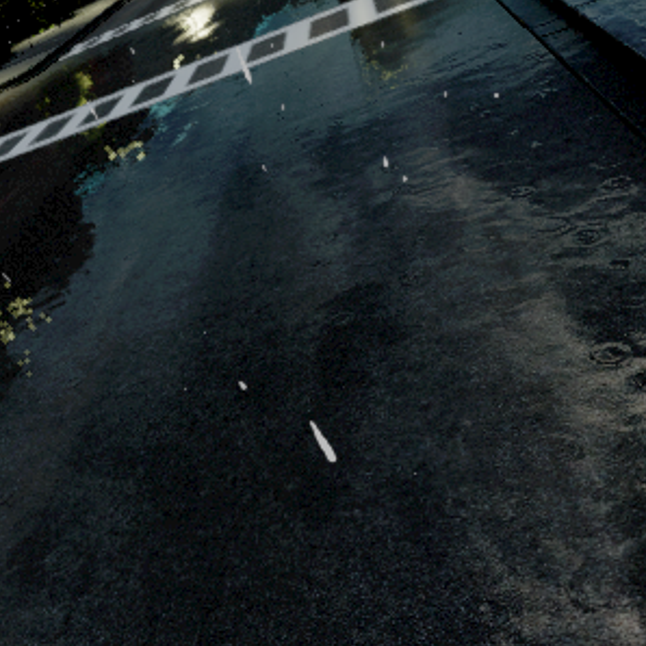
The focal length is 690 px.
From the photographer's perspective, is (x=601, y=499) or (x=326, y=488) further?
(x=326, y=488)

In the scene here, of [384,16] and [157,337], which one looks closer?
[157,337]

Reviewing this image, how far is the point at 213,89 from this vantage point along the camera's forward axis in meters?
14.6

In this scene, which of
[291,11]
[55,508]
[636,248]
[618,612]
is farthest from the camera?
[291,11]

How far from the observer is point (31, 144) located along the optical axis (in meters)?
16.4

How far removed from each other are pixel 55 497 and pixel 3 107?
2260 centimetres

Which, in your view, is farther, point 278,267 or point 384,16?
point 384,16

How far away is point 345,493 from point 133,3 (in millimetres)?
40912

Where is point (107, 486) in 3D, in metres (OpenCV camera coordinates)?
(-1.59, 1.21, 4.83)

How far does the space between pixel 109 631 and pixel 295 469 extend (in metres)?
1.56

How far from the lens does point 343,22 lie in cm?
1567

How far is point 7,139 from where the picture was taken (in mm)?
18013

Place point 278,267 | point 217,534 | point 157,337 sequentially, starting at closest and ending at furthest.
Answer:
point 217,534 < point 157,337 < point 278,267

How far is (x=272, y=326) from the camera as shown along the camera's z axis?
6130mm

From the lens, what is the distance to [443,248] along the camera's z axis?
646 centimetres

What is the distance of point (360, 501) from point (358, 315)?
2.07m

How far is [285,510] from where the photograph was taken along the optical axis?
4.24 meters

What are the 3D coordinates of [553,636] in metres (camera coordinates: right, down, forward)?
(1.01, 1.41, 3.23)

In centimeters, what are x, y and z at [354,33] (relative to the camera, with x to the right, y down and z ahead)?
(45, -552, 1449)

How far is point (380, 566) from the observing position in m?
3.74

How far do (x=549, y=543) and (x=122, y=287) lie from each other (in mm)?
5535

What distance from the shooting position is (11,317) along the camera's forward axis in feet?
26.1

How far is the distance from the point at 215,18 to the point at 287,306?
63.3ft
